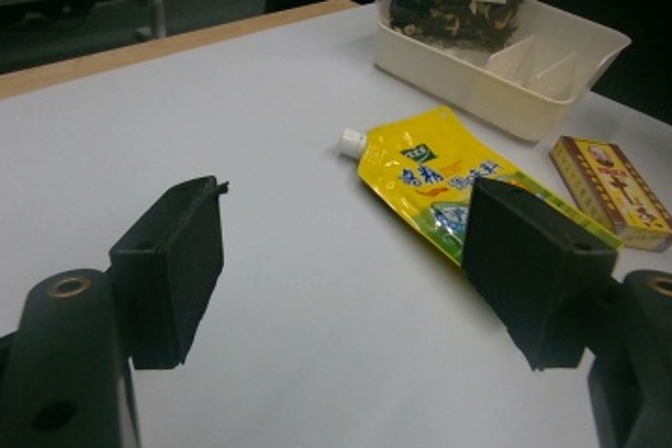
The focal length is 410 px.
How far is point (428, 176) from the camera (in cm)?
33.7
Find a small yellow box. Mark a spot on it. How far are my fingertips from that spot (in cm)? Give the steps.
Where the fingertips would meet: pixel (336, 206), depth ~ 10.8 cm
Small yellow box: pixel (615, 196), depth ~ 33.6 cm
Forward = object depth - fingertip depth = 33.6 - 10.8 = 22.8 cm
Right of the fingertips ~ 24.3 cm
Down from the fingertips ~ -1.8 cm
Total distance = sqrt(forward**2 + right**2 + down**2) = sqrt(22.8**2 + 24.3**2 + (-1.8)**2) = 33.4 cm
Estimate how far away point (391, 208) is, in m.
0.32
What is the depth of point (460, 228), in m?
0.28
